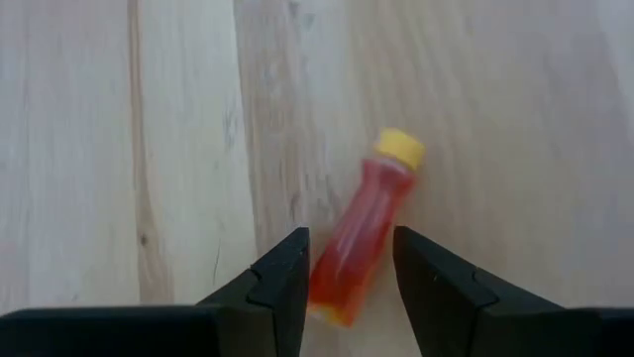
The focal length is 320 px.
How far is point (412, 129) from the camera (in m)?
0.123
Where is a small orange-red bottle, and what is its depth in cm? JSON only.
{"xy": [369, 214], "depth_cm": 10.9}
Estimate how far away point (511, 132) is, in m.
0.120
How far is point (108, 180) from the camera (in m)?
0.130
